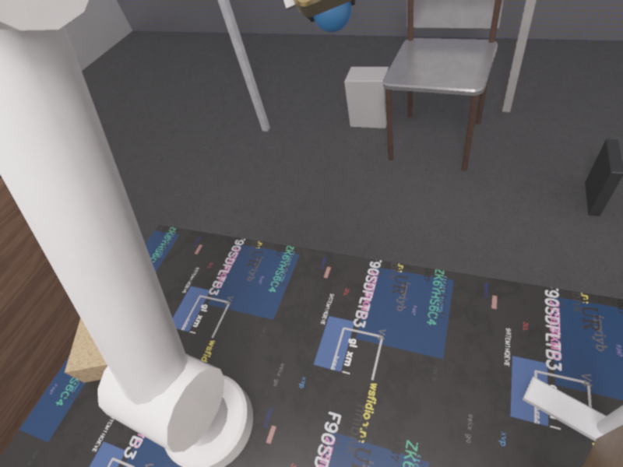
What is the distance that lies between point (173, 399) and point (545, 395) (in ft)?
1.386

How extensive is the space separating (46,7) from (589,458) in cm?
55.1

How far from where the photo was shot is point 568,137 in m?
2.011

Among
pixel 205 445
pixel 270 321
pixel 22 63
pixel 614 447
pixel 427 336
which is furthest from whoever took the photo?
pixel 270 321

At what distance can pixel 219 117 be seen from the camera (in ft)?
8.938

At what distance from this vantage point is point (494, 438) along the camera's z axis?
1.527 feet

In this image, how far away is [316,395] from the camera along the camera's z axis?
53.3 centimetres

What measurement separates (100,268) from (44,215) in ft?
0.172

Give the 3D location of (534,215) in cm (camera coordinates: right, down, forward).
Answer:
(98.9, -8.1, 175.9)

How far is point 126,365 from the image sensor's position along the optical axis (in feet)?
1.142

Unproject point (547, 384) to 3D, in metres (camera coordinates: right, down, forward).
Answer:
(0.286, 0.183, 0.481)

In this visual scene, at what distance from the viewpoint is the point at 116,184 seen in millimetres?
282

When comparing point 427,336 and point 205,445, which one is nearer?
point 205,445

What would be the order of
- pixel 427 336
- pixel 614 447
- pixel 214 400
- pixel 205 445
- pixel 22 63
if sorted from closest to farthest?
pixel 22 63, pixel 614 447, pixel 214 400, pixel 205 445, pixel 427 336

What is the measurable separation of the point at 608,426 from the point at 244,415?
409 mm

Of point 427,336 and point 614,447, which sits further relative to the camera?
point 427,336

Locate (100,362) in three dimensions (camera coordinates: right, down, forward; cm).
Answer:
(-30.6, 18.6, 57.4)

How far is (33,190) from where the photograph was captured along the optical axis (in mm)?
247

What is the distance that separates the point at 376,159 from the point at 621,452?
194.5 centimetres

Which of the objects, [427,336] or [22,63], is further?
[427,336]

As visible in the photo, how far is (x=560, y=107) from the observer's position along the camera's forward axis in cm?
215.5

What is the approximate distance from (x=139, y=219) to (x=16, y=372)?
4.682 ft

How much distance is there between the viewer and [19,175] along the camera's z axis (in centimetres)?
24.2
